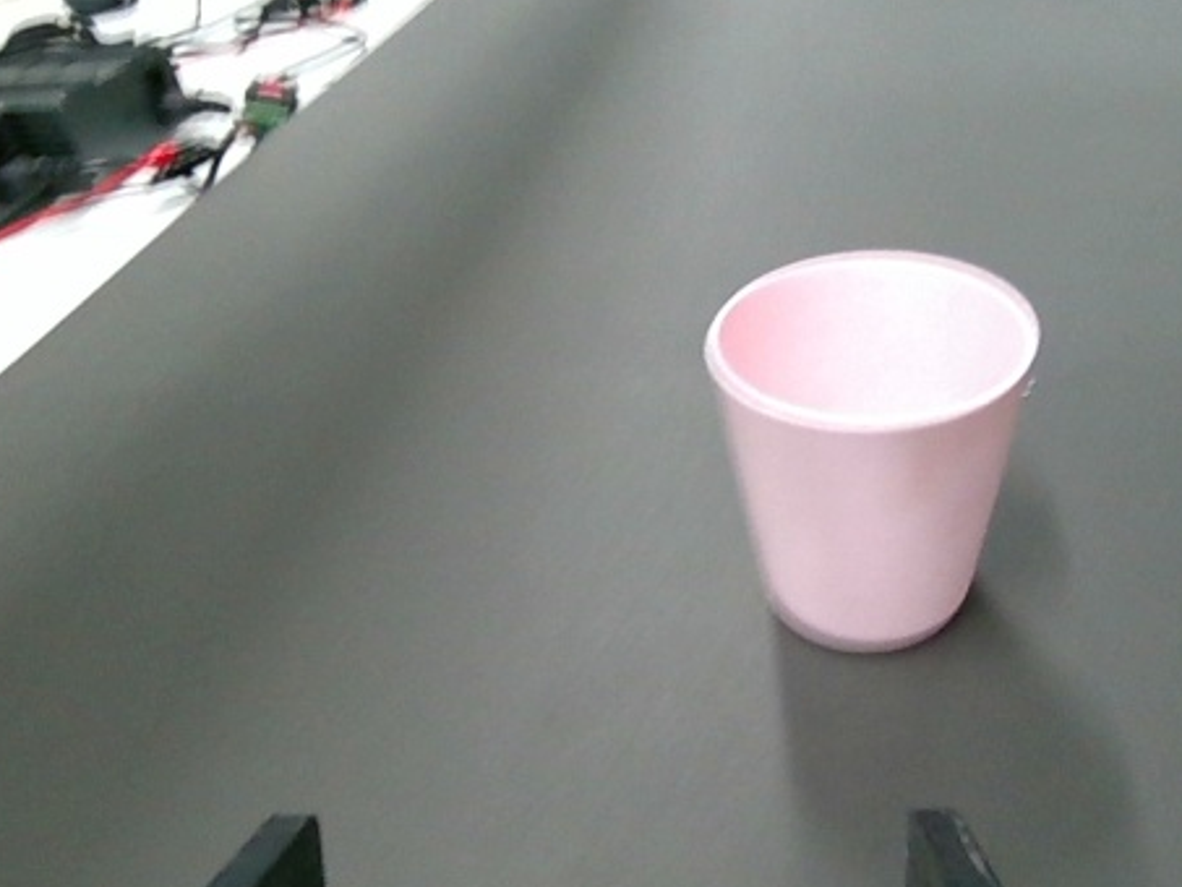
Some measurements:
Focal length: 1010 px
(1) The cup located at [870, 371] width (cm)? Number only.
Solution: 6.7
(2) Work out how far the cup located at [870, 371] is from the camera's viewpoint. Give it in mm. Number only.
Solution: 271
